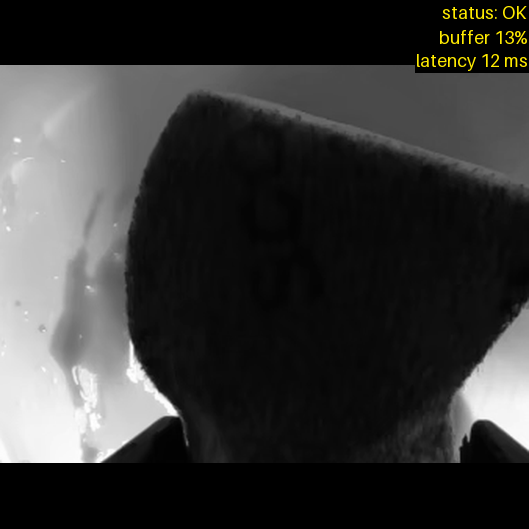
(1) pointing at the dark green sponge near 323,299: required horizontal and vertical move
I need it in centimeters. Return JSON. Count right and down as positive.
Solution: {"right_cm": 0.0, "down_cm": -3.4}
